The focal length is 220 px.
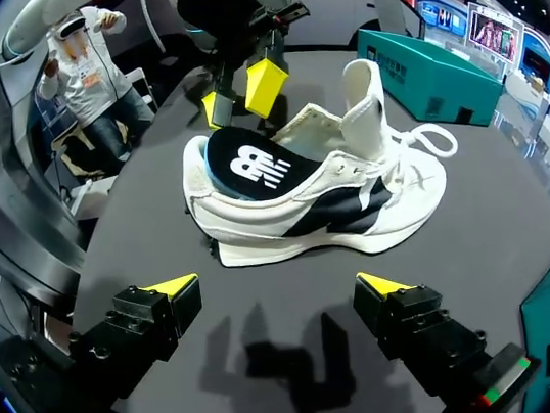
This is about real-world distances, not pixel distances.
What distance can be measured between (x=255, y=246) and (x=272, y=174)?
7.1 centimetres

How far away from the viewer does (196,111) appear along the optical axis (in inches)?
17.96

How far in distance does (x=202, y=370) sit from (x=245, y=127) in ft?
1.249

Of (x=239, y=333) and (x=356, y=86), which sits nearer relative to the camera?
(x=356, y=86)

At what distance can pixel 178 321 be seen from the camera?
7.8 centimetres

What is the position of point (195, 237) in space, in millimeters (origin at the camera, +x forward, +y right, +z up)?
(246, -95, -38)

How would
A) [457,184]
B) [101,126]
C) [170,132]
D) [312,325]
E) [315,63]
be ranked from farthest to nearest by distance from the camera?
[101,126], [315,63], [170,132], [457,184], [312,325]

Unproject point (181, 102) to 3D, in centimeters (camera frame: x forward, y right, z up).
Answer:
(51.4, -26.2, 28.7)

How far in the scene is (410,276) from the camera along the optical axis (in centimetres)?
18.6

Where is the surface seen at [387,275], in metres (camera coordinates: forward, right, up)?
(0.192, 0.115, -0.071)

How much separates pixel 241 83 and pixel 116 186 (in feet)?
1.404

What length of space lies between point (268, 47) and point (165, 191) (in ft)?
0.818

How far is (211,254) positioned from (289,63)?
0.677 meters

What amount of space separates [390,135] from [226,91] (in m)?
0.148

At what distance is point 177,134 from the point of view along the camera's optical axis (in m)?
0.403

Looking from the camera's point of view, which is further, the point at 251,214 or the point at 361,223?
the point at 361,223

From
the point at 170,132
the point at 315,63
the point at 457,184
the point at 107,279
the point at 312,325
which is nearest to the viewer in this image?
the point at 312,325

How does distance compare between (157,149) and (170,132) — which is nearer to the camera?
(157,149)

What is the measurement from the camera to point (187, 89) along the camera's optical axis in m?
0.582

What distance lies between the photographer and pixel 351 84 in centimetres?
14.5

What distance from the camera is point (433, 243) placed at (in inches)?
7.96

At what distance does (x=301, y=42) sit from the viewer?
6.371 feet

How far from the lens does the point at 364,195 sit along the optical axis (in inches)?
6.71
